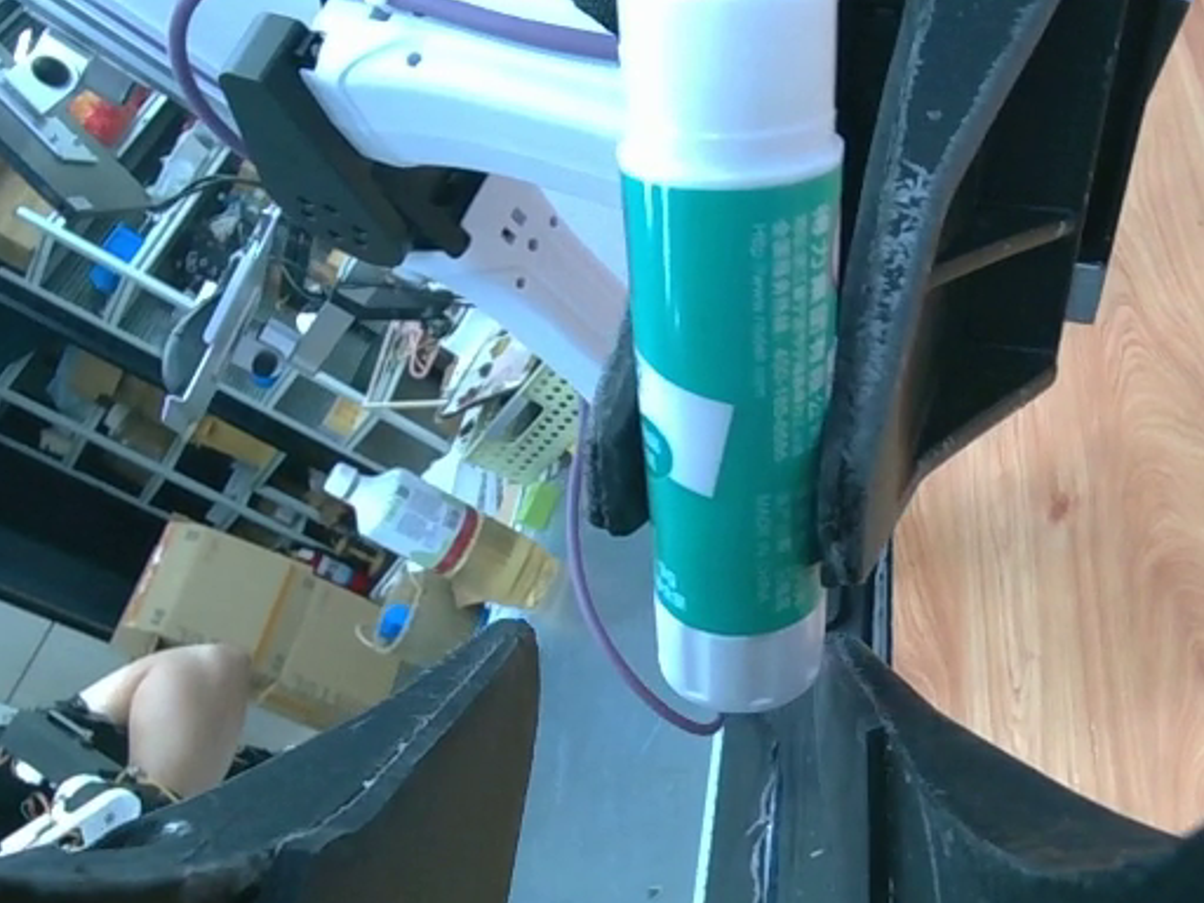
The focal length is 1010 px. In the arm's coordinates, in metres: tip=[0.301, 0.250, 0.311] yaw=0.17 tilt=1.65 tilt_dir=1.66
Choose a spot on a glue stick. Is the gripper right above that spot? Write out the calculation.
Glue stick: pixel (727, 24)
Spot straight below the gripper: below the picture
Offset right in the picture ≈ 0.072 m
Offset up in the picture ≈ -0.013 m, after correcting for the viewing angle (in raw pixels, the point is above the landing spot)
Picture right, in the arm's axes = (cos(yaw), sin(yaw)) = (cos(0.17), sin(0.17)) = (0.986, 0.169)
Picture up, in the arm's axes = (-sin(yaw), cos(yaw)) = (-0.169, 0.986)
Move = offset right × picture right + offset up × picture up = 0.072 × (0.986, 0.169) + (-0.013) × (-0.169, 0.986) = (0.073, -0.001) m
Target = tip + move = (0.301, 0.250) + (0.073, -0.001) = (0.374, 0.249) m
Length of the move = √(0.073² + (-0.001)²) = 0.073 m
Lined up (within 0.02 m)? 0.073 ≥ 0.02, so no
